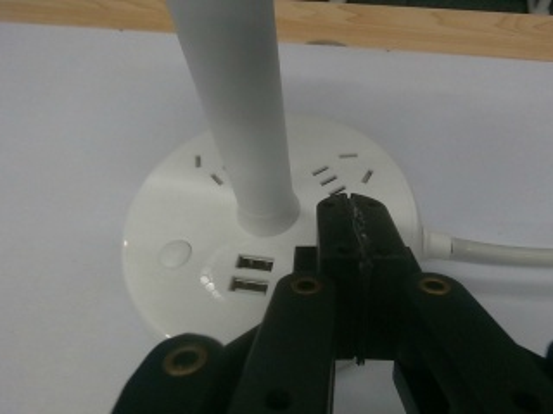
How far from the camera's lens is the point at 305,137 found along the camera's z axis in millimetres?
170

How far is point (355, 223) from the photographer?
0.09 metres

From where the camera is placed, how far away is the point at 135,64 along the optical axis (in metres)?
0.27

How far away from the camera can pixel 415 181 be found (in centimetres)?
18.6

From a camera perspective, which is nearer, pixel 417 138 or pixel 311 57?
pixel 417 138

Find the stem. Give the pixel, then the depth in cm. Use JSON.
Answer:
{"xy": [241, 112], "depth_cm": 9.8}

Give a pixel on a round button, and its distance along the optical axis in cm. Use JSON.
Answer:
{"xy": [175, 254], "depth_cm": 14.3}

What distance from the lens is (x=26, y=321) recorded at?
167 millimetres

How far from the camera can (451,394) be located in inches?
2.00

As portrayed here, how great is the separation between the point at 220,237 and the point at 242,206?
0.02 metres

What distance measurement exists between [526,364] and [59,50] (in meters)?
0.34

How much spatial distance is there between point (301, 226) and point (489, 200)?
0.10m

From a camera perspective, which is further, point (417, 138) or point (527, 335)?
point (417, 138)

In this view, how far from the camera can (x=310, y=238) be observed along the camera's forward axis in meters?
0.14

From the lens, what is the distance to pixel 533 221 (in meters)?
0.17

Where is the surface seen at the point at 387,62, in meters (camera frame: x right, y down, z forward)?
(0.074, -0.096, 0.244)

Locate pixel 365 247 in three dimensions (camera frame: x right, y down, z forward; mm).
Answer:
(19, 9, 80)

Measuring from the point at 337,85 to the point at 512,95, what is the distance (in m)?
0.11
